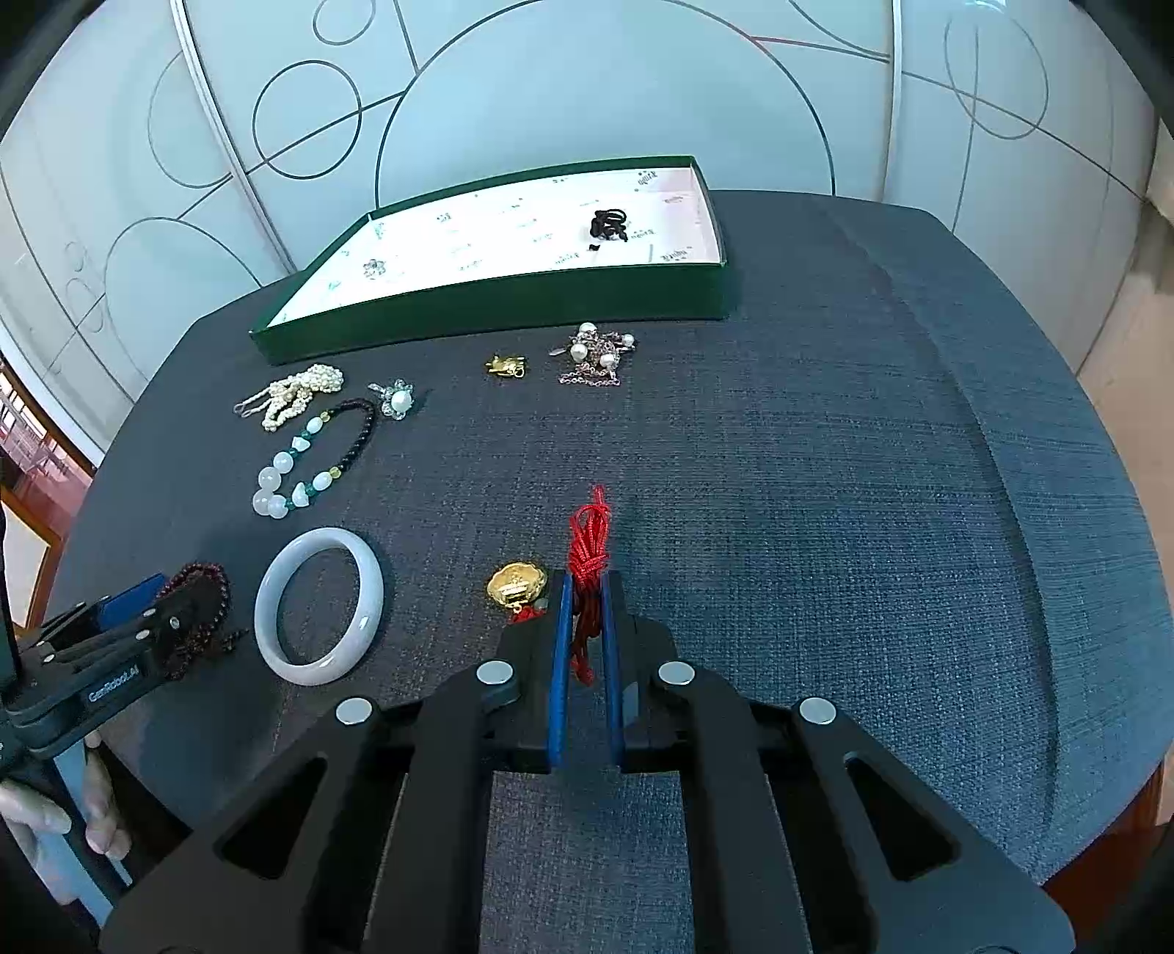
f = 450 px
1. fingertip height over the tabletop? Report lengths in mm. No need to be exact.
19 mm
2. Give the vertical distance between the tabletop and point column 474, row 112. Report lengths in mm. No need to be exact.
102 mm
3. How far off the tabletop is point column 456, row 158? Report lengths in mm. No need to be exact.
57 mm
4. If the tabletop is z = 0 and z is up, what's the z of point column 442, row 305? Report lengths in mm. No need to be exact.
24 mm
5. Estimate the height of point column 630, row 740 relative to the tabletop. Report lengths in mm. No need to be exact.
66 mm
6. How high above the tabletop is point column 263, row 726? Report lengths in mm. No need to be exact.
0 mm
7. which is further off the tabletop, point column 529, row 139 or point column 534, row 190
Point column 529, row 139
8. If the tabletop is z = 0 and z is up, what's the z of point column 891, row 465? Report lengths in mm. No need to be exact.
0 mm
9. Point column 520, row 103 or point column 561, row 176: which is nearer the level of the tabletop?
Point column 561, row 176
